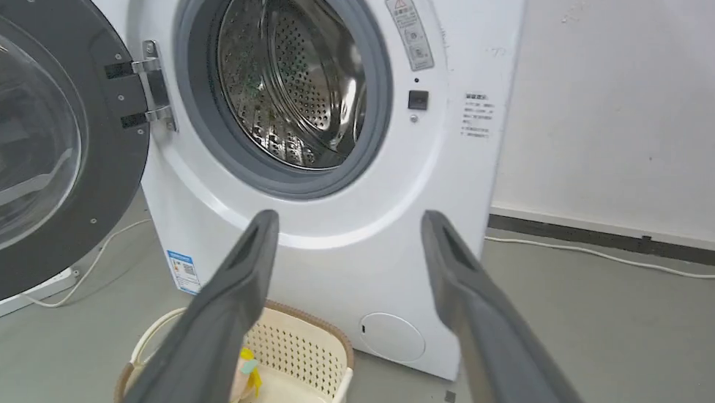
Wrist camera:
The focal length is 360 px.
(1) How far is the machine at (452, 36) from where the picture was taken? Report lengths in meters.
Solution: 0.361 m
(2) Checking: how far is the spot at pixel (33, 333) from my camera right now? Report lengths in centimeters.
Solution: 72.6 cm
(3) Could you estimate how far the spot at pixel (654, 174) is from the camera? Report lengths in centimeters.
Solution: 84.1 cm
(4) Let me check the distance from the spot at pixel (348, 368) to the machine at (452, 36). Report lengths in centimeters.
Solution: 42.0 cm
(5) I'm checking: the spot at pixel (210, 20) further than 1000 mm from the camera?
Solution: no
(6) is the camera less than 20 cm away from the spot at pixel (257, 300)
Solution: yes
